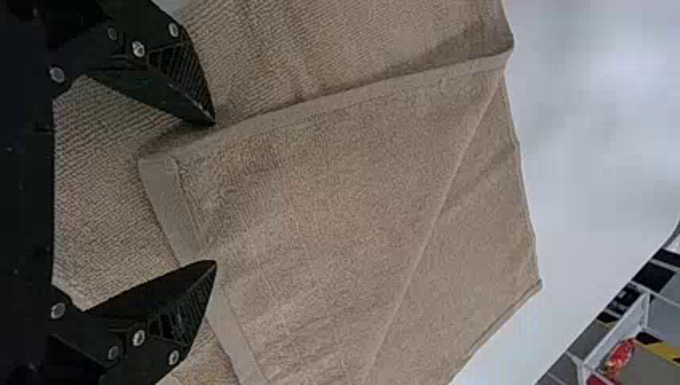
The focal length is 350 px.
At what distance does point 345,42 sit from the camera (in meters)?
0.22

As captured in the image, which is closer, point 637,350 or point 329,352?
point 329,352

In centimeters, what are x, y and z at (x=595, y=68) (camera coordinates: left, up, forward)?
(-26.6, 13.0, 36.6)

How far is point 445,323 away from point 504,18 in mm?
278

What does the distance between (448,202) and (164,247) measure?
219 millimetres

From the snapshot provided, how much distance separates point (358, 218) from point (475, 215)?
0.13 meters

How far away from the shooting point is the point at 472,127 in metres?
0.28

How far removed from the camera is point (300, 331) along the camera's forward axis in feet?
0.84

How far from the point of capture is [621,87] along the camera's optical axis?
0.40m

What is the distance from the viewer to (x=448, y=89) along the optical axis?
0.26 m

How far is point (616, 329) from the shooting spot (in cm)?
162.1

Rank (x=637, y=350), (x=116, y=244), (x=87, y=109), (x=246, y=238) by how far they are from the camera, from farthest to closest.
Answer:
(x=637, y=350)
(x=246, y=238)
(x=116, y=244)
(x=87, y=109)

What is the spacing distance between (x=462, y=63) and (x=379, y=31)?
77 millimetres

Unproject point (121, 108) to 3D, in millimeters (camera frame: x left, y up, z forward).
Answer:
(111, 41, 170)

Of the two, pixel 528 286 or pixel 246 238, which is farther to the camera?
pixel 528 286

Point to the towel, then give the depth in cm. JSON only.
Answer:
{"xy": [321, 209], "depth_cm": 23.7}

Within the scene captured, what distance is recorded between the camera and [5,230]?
0.10 meters

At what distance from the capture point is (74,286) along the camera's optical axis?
0.18 meters
